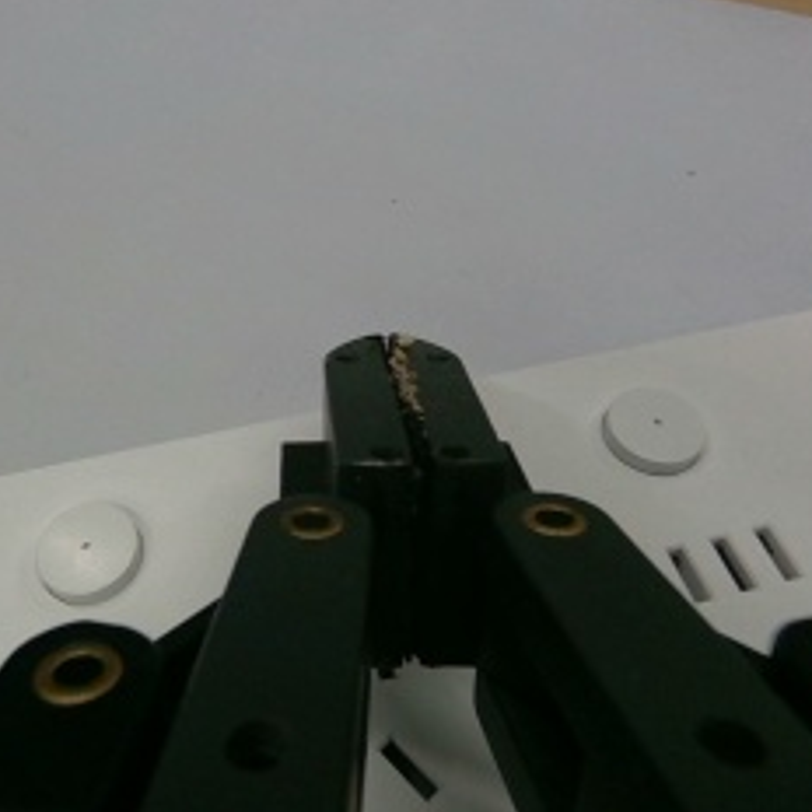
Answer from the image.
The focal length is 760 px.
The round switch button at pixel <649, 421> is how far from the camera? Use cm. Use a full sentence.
The estimated depth of the round switch button at pixel <649, 421> from the camera is 11.4 centimetres.
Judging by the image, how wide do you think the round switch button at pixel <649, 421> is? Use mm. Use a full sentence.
The physical width of the round switch button at pixel <649, 421> comes out to 15 millimetres.
